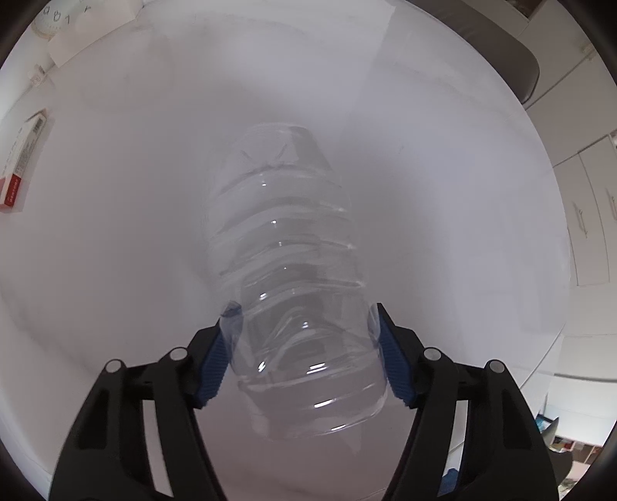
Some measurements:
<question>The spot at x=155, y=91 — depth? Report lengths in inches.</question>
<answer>5.5 inches.</answer>
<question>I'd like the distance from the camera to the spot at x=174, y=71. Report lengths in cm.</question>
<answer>14.5 centimetres.</answer>
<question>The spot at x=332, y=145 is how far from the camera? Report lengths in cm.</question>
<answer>14.4 centimetres.</answer>
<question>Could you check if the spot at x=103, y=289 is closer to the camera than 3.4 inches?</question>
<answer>Nope.</answer>
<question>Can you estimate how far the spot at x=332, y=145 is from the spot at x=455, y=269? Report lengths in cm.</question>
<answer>11.8 centimetres.</answer>
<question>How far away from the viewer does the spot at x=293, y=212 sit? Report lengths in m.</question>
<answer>0.126 metres.</answer>
